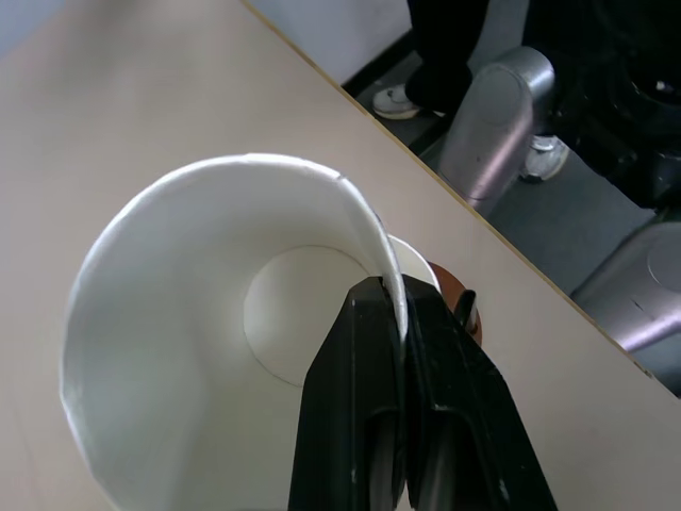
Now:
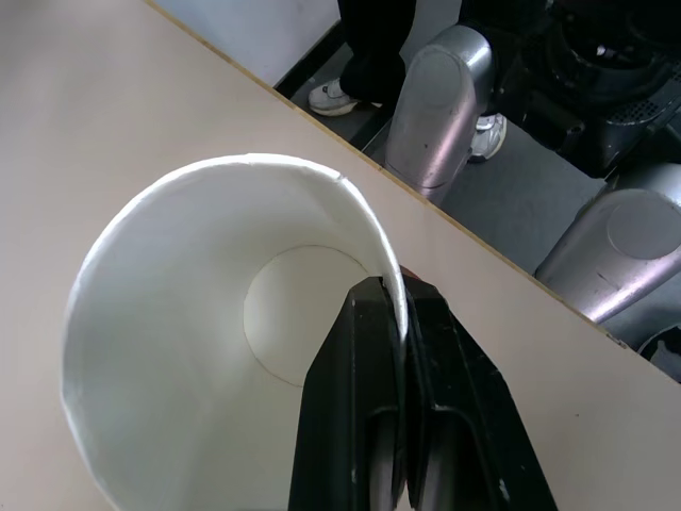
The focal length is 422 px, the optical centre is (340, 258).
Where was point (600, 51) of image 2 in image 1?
[660, 86]
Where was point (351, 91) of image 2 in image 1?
[415, 97]
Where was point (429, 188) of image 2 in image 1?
[476, 200]
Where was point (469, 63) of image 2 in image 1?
[531, 84]
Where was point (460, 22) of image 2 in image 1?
[525, 44]
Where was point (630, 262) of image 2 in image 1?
[668, 294]
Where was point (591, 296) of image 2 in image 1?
[625, 323]
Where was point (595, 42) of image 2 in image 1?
[655, 77]
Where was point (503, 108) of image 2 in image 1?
[559, 130]
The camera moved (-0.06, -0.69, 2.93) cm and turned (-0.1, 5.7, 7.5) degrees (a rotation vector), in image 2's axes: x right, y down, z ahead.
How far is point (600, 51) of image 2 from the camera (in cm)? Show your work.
In image 1: (660, 86)
Lens distortion: small
Corrected for the turn = (660, 86) rotated by (0.1, -5.7, -7.5) degrees = (576, 61)
Shift in x = 576 − 600 = -24 px
Pixels from centre = 576 − 340 = 236 px
Depth = (focal length × move right − pixels from centre × move ahead) ÷ shift = (422 × (-0.06) − 236 × 2.93) ÷ (-24) = (-25.32 − 691.48) ÷ (-24) = -716.8 ÷ (-24) = 29.9 cm
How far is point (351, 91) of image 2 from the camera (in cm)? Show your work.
In image 1: (415, 97)
Lens distortion: small
Corrected for the turn = (415, 97) rotated by (0.1, -5.7, -7.5) degrees = (351, 92)
Shift in y = 92 − 91 = 1 px, too small to triangulate
Depth by eye ≈ 100.5 cm
